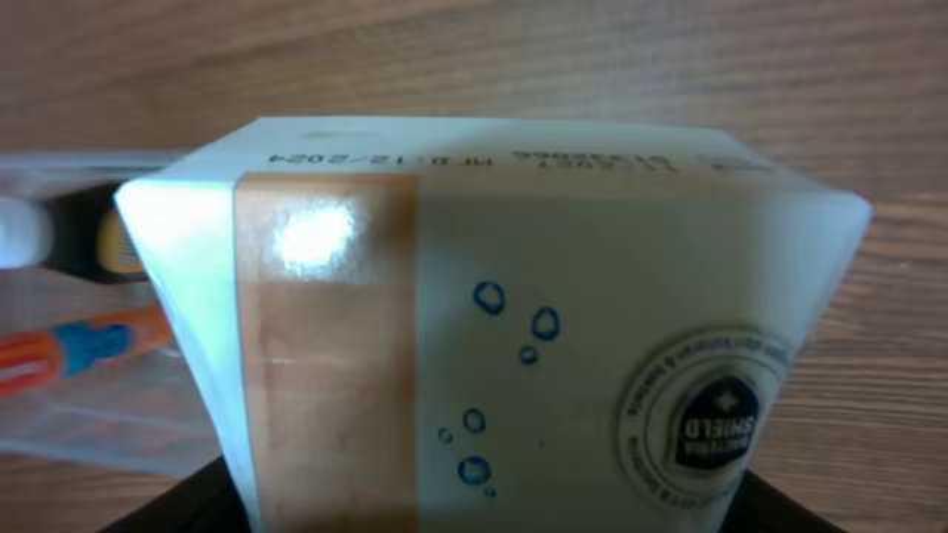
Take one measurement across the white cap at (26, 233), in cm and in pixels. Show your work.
Physical size ≈ 2.9 cm
Endpoints: (26, 200), (26, 265)
Apparent size = 265 - 200 = 65 px
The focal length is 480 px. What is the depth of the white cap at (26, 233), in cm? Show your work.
Distance from the camera = focal length · physical size / apparent size = 480 · 2.9 / 65 = 21.4 cm
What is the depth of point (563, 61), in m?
0.25
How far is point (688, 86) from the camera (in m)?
0.24
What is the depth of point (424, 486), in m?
0.06
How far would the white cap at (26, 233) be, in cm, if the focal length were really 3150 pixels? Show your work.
Distance from the camera = focal length · physical size / apparent size = 3150 · 2.9 / 65 = 140.5 cm
